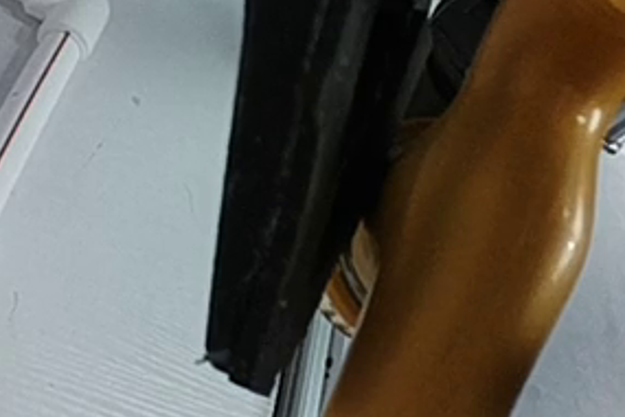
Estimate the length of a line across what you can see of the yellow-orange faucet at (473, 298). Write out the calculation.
Real size: about 2.0 cm
Edges: (372, 254), (549, 332)
Apparent size = sqrt((549 - 372)^2 + (332 - 254)^2) = 193 px
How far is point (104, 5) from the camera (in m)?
0.433
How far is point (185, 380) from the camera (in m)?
0.374
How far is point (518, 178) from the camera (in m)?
0.070
